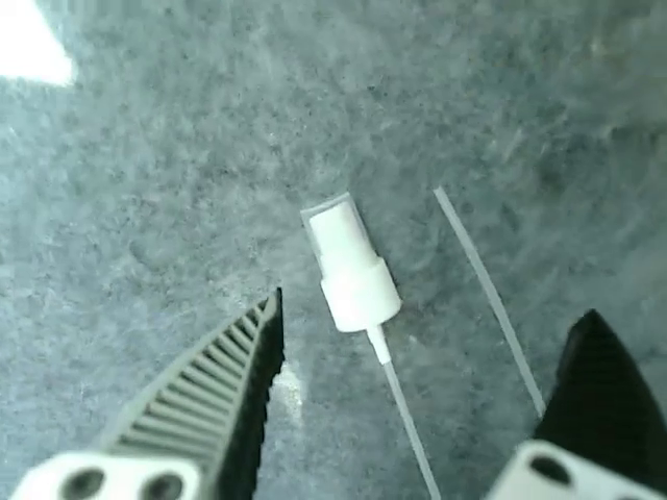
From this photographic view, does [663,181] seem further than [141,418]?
Yes

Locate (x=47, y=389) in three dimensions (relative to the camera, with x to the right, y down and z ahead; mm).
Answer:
(-105, 50, 174)

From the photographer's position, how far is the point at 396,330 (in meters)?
0.16

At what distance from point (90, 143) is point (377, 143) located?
9.3 centimetres

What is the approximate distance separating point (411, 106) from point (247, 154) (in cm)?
5.4

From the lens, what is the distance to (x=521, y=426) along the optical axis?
169 mm

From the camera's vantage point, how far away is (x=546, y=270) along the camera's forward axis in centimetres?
15.5

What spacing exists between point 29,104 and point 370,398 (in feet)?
0.49

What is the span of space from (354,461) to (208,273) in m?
0.09

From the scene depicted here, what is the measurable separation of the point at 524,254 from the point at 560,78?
0.179 ft

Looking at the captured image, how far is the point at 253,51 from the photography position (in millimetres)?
145

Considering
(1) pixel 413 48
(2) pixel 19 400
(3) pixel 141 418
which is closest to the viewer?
(3) pixel 141 418

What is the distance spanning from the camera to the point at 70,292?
165 mm

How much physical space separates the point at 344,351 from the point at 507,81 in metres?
0.10

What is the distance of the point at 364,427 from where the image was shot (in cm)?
17.3

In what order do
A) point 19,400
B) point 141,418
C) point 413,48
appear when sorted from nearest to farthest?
point 141,418, point 413,48, point 19,400

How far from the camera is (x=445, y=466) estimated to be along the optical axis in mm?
175

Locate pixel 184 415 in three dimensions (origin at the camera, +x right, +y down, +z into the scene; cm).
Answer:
(-2.8, 3.0, 8.9)

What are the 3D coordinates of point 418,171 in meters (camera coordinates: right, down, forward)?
(0.027, -0.026, 0.150)

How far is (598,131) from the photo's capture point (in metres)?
0.14

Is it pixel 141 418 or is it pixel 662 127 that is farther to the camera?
pixel 662 127

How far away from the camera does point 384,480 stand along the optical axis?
17.8cm
